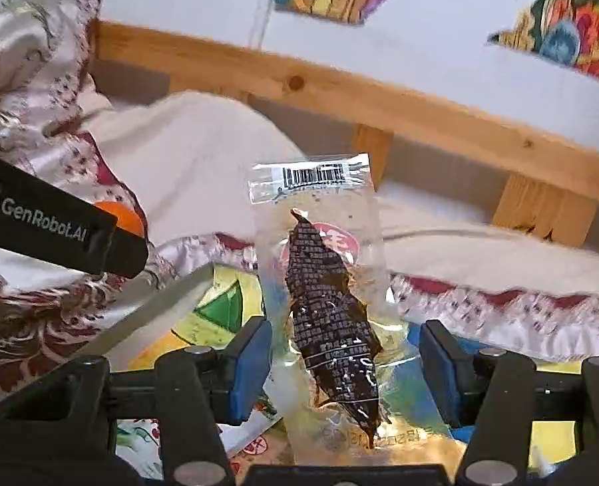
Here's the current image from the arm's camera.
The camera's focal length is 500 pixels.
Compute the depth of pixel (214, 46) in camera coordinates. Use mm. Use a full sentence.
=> The depth of pixel (214, 46) is 597 millimeters.
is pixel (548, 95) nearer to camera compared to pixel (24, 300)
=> no
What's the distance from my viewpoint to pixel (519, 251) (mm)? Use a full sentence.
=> The camera sees pixel (519, 251) at a depth of 475 millimeters.
